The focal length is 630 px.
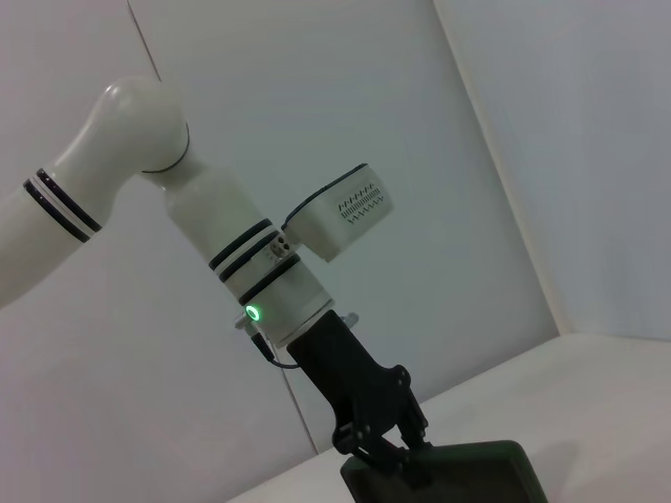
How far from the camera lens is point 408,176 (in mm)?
885

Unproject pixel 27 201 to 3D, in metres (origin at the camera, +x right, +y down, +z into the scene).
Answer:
(-0.209, -0.034, 0.425)

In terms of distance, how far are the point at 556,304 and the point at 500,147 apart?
0.781ft

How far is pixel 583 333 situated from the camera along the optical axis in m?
0.87

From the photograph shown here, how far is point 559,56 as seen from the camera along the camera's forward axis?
0.74 meters

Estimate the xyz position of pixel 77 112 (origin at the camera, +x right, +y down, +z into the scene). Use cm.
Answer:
(-32.4, -17.2, 78.3)

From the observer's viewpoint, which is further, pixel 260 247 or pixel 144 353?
pixel 144 353

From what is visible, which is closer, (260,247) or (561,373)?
(260,247)

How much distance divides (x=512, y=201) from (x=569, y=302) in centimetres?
16.3

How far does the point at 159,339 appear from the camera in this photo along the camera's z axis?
0.81m

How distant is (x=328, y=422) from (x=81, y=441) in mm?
313

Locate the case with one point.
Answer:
[462, 478]

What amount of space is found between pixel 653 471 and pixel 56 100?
0.74 metres

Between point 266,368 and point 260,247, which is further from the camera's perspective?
point 266,368

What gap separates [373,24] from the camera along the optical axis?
34.27 inches

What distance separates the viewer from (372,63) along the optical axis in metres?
0.87

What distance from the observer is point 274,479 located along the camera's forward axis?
812 millimetres

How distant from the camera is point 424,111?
0.89 meters
